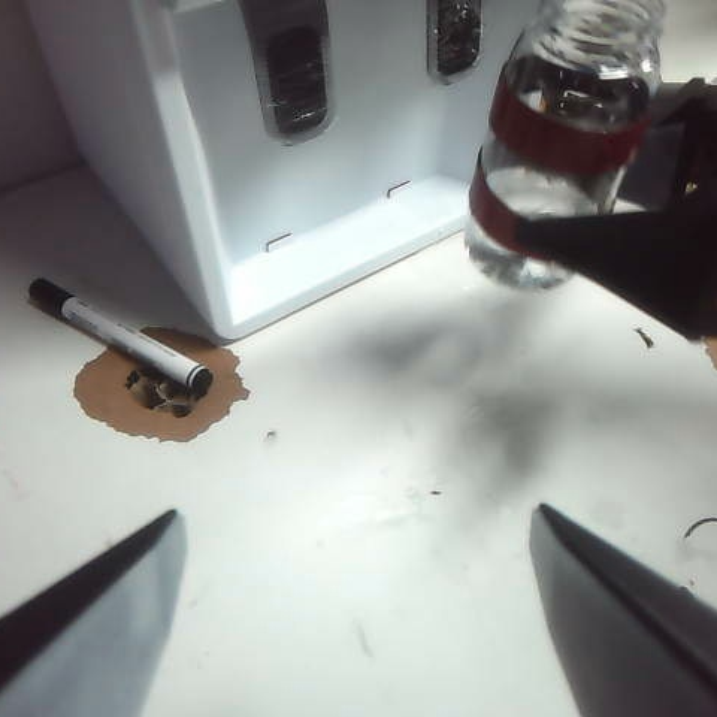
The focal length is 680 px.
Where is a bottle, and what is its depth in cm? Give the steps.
Pixel: (577, 82)
Edges: (490, 116), (631, 155)
Size in the image = √((631 - 490)² + (155 - 116)²) = 146 px
Real size ≈ 6.1 cm
Depth = focal length × real size / size in the image = 680 × 6.1 / 146 = 28.4 cm
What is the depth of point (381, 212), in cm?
49.2
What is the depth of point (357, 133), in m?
0.442
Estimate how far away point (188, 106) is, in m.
0.325
